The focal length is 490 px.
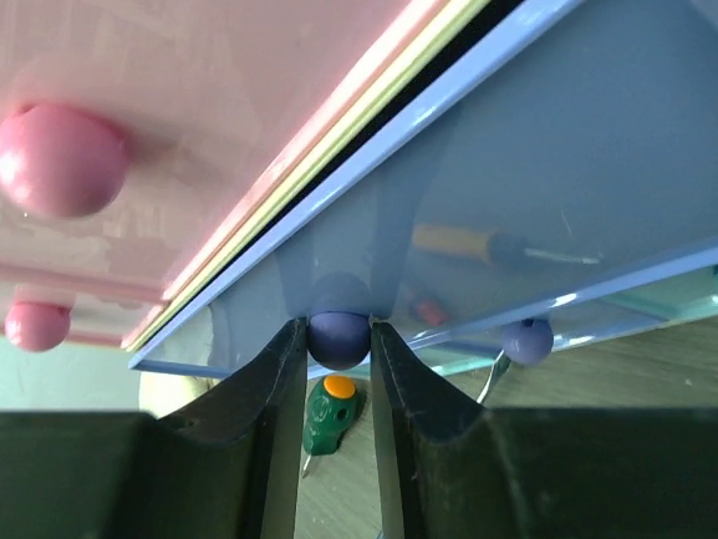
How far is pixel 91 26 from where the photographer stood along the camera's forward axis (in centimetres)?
6.3

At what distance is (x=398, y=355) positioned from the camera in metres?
0.110

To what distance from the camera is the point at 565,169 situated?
7.9 centimetres

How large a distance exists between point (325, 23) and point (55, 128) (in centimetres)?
4.5

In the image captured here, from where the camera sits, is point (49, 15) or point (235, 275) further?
point (235, 275)

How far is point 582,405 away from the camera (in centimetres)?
20.5

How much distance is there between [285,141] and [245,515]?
0.059 metres

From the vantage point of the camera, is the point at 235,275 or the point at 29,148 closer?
the point at 29,148

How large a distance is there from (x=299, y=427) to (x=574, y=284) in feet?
0.251

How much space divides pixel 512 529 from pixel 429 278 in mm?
84

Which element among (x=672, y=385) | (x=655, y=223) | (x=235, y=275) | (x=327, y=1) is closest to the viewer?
(x=327, y=1)

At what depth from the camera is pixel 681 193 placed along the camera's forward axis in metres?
0.082

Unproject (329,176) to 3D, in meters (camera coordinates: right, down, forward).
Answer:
(-0.005, -0.017, 0.088)

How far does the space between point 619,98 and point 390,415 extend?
0.198 feet

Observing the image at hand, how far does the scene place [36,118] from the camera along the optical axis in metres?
0.074

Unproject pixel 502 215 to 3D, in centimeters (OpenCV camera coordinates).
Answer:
(2.7, -1.0, 9.2)

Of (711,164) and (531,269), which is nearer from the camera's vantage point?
(711,164)

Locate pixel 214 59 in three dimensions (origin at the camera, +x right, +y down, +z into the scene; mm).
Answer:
(-21, -30, 69)

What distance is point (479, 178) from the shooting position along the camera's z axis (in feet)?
0.270

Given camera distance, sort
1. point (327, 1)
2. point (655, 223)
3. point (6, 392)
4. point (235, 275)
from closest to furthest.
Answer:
point (327, 1), point (655, 223), point (235, 275), point (6, 392)

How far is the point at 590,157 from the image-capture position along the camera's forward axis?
0.249 ft

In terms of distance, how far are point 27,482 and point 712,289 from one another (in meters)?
0.177

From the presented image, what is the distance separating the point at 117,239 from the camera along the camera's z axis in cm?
12.0
